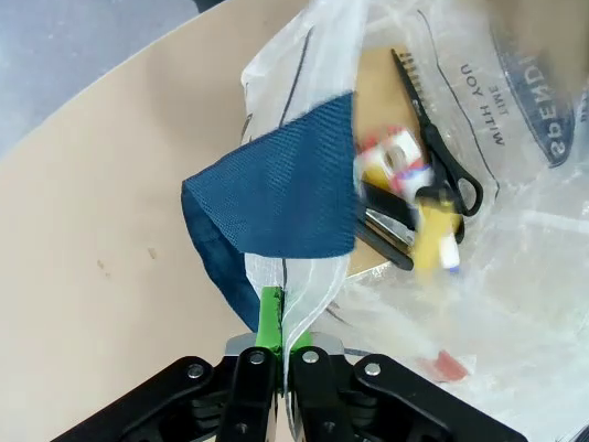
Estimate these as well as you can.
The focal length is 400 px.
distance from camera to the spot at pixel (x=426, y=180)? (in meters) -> 0.368 m.
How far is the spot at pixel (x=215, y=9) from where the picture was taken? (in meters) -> 0.385 m.
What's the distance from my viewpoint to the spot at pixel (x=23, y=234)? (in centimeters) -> 37.8 cm.
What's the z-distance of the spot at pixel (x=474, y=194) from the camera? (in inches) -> 14.9 in.
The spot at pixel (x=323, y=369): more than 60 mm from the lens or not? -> Yes.
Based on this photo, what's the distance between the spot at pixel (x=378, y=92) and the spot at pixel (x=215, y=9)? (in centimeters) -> 19.7 cm.
